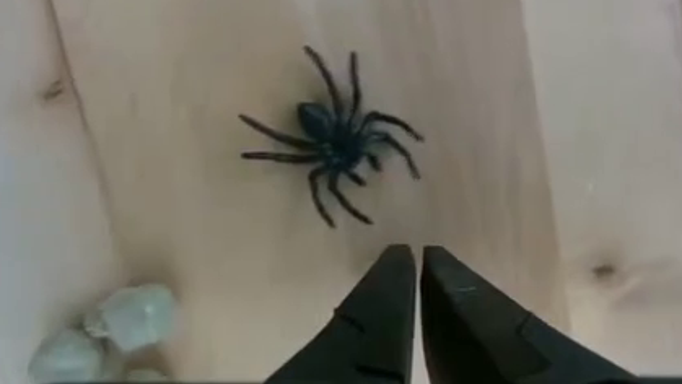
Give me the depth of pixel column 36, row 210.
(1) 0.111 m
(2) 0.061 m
1
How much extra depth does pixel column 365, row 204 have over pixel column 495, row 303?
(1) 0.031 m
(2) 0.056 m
1
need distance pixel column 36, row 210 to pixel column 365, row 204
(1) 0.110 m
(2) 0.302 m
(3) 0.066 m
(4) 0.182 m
3
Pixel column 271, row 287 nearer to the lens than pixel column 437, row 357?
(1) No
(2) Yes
1
